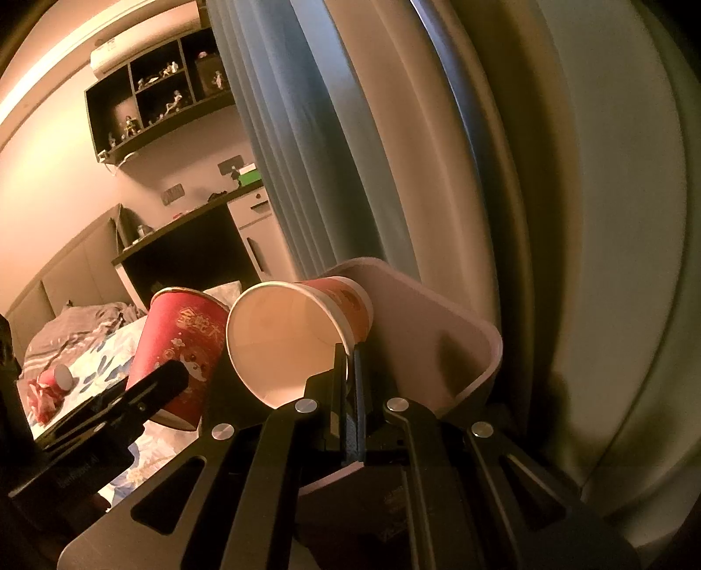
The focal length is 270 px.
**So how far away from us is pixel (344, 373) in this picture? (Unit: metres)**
From where the picture was taken, pixel (344, 373) is about 0.103 metres away.

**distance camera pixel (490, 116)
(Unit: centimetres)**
Pixel (490, 116) has a depth from the camera of 16.6 centimetres.

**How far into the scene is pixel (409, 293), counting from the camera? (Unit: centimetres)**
The depth of pixel (409, 293) is 26.6 centimetres.

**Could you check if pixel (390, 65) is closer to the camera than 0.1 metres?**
No.

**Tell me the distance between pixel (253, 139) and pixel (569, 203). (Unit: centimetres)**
The distance from pixel (253, 139) to pixel (569, 203) is 117.2 centimetres.

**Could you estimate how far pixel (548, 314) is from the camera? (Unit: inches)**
Pixel (548, 314) has a depth from the camera of 10.9 inches.

